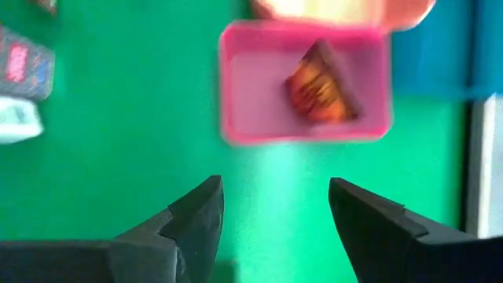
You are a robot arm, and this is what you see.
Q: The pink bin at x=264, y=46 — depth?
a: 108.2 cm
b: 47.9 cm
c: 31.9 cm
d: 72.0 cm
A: c
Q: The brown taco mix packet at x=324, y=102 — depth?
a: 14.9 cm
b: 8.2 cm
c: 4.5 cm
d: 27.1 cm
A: d
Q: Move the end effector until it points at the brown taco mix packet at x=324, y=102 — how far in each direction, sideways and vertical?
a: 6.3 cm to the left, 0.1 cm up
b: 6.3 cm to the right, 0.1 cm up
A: b
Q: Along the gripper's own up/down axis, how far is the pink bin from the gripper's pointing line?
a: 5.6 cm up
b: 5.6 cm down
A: a
